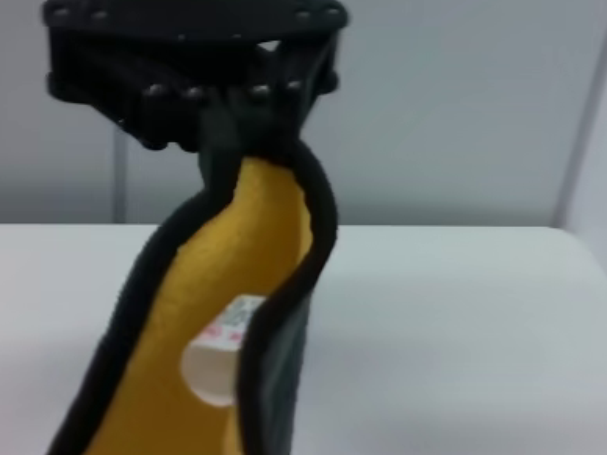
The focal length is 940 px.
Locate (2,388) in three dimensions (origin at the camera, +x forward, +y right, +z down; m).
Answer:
(0.566, -0.175, 0.094)

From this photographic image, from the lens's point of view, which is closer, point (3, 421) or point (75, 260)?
point (3, 421)

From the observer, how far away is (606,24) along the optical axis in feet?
2.482

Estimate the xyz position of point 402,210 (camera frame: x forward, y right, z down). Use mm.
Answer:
(823, 87, -15)

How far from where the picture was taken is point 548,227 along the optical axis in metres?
0.847

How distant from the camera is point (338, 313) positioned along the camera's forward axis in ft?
2.223

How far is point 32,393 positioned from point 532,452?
0.985 feet

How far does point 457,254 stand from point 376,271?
8.4 cm

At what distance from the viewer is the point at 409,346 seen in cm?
65.2

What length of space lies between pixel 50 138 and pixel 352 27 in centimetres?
24.5

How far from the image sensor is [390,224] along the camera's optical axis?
829mm

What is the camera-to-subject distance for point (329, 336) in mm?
651

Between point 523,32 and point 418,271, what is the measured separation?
209 millimetres

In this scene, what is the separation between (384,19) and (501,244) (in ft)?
0.720

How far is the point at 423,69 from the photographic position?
755 mm

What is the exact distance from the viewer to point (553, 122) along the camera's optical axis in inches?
31.46

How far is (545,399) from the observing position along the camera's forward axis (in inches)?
24.42

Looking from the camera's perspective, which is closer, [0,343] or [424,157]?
[0,343]

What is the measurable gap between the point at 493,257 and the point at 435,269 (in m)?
0.062

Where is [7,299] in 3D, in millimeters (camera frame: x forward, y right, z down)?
(642, -196, 48)

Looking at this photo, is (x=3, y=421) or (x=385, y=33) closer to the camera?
(x=3, y=421)
